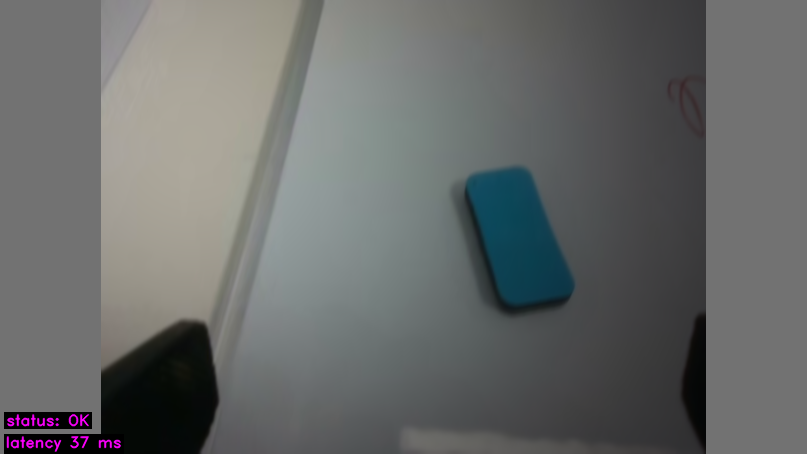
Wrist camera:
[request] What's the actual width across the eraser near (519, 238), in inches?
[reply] 2.0 inches wide.
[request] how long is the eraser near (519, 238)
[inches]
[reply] 4.3 inches end to end.
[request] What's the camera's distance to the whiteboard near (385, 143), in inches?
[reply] Roughly 18.1 inches.
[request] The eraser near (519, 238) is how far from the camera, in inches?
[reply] The camera is 15.6 inches from the eraser near (519, 238).
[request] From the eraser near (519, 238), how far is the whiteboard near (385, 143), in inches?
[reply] That's roughly 5.4 inches.
